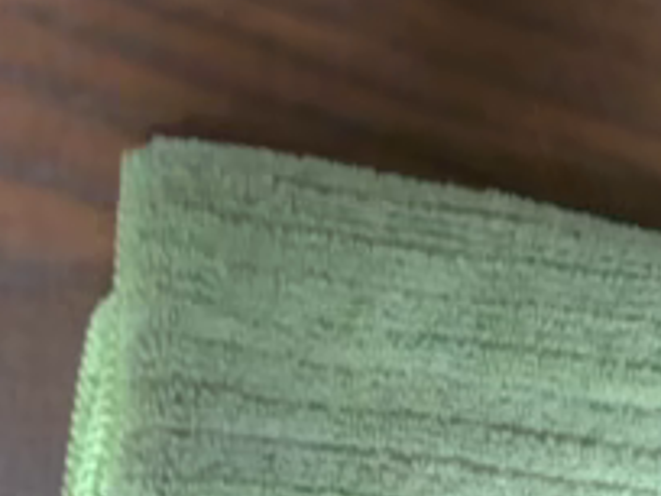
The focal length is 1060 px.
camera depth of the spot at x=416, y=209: 0.20 m
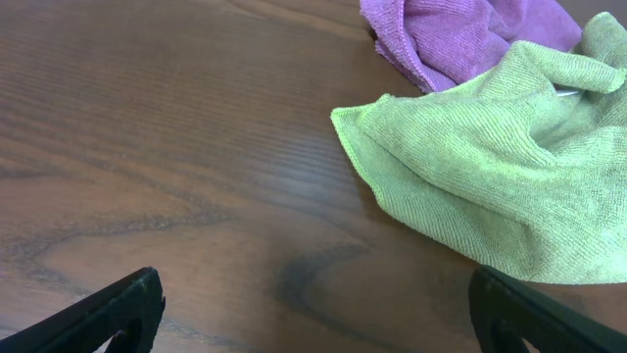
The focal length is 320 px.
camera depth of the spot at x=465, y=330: 0.17 m
